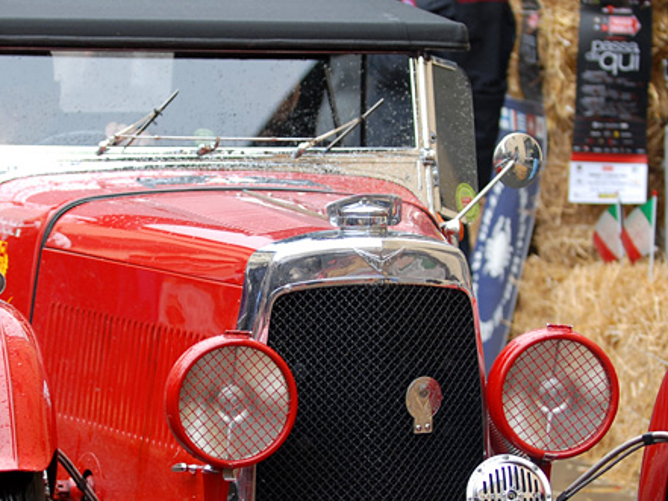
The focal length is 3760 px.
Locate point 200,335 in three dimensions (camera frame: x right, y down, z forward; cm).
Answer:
(-28, 18, 800)

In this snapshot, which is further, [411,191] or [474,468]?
[411,191]

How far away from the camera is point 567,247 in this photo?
16562mm

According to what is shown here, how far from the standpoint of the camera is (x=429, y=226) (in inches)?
341

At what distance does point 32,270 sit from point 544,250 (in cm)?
801

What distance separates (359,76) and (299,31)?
12.2 inches

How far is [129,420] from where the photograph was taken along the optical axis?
330 inches

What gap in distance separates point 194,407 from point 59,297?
130 centimetres

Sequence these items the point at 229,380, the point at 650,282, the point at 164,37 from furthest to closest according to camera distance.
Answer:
the point at 650,282
the point at 164,37
the point at 229,380

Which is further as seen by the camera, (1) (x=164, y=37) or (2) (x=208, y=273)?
(1) (x=164, y=37)

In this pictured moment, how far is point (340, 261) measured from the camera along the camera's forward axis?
7.77 m

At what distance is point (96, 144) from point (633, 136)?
263 inches

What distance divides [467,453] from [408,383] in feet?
0.86

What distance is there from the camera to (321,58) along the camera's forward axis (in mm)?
9979

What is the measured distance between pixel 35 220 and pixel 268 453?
5.25ft

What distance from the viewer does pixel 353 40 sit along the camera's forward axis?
9810 millimetres

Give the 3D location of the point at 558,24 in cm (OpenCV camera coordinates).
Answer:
(95, -96, 1604)

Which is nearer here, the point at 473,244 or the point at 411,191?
the point at 411,191

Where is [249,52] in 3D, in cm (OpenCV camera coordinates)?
(-22, -52, 983)

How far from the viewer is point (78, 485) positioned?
25.9ft

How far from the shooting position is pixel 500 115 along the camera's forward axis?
15499 mm

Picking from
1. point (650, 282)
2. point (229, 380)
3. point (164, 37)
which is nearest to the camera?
point (229, 380)

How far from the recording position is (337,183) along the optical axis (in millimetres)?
9373
